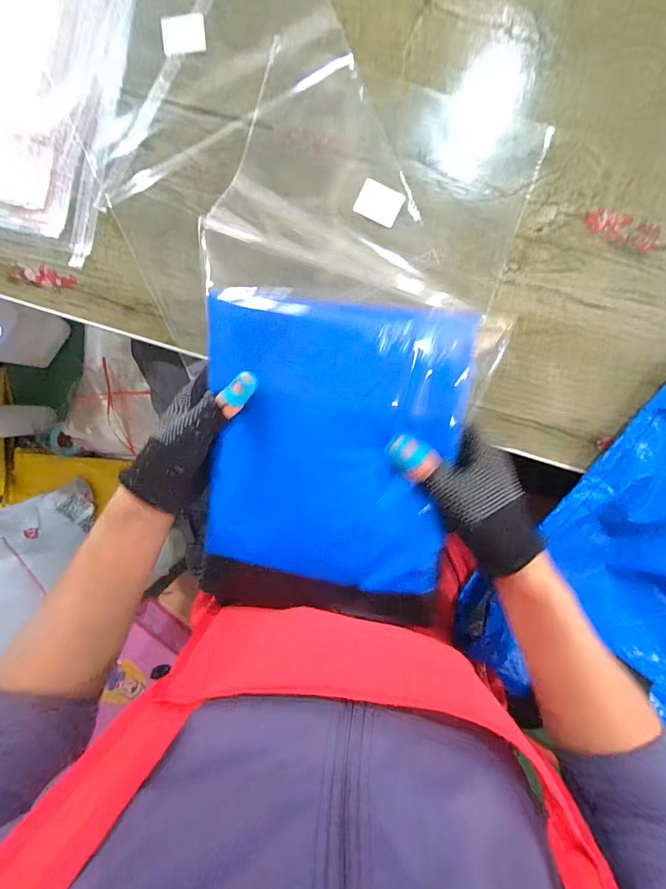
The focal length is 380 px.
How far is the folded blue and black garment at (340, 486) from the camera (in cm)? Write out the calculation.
Opposite edges: (340, 302), (342, 613)
True span ≈ 23.7 cm
Span in the image = √((342 − 340)² + (613 − 302)²) = 311 px
Depth = focal length × true span / span in the image = 380 × 23.7 / 311 = 29.0 cm
